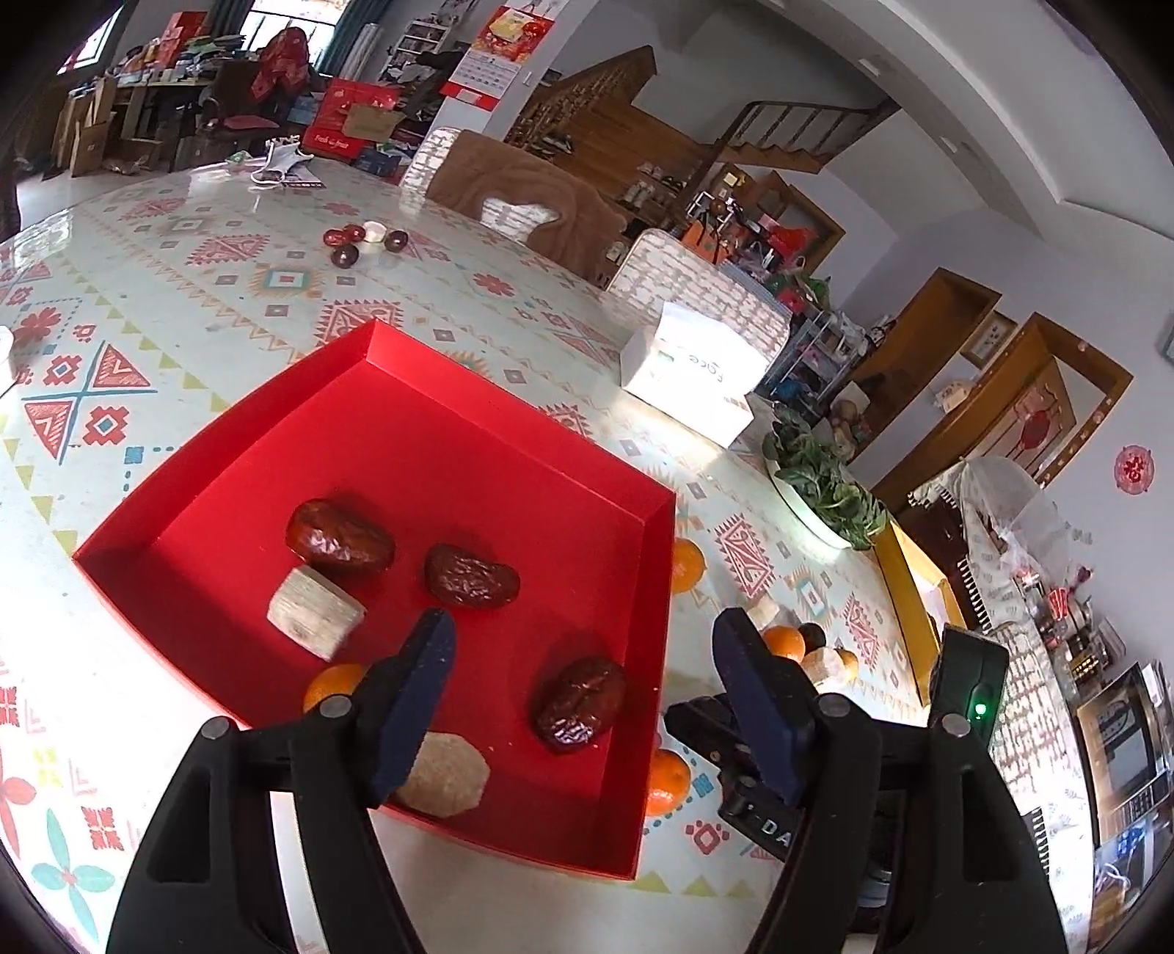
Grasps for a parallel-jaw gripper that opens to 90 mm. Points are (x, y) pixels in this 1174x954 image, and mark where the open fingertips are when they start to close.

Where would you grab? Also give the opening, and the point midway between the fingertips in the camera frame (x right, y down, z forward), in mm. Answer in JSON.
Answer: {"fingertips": [[465, 541], [498, 641]], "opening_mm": 55, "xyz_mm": [-50, 45, 207]}

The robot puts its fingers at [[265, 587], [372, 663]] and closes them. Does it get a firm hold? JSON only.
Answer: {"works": true}

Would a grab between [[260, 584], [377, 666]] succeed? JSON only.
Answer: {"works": true}

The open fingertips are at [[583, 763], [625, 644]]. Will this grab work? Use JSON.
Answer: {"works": false, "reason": "slips"}

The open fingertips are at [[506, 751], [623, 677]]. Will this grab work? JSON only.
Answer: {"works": false, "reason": "blocked"}

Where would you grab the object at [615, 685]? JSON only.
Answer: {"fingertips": [[543, 783], [593, 649]]}

